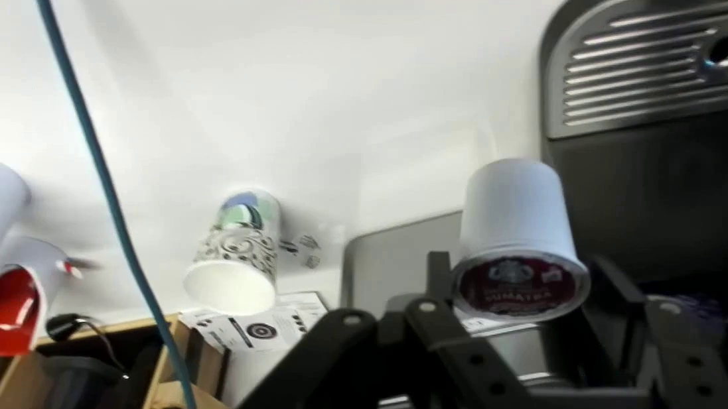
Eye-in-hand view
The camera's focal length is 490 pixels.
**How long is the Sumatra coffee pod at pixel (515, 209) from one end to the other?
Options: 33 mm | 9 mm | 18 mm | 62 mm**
62 mm

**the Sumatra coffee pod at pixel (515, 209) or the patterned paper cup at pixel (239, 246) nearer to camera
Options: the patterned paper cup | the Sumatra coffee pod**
the Sumatra coffee pod

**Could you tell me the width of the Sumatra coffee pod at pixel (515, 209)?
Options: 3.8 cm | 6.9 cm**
3.8 cm

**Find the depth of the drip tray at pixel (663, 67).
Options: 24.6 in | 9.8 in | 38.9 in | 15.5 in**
15.5 in

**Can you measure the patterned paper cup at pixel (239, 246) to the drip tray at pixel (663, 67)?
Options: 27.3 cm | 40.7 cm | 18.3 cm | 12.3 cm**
40.7 cm

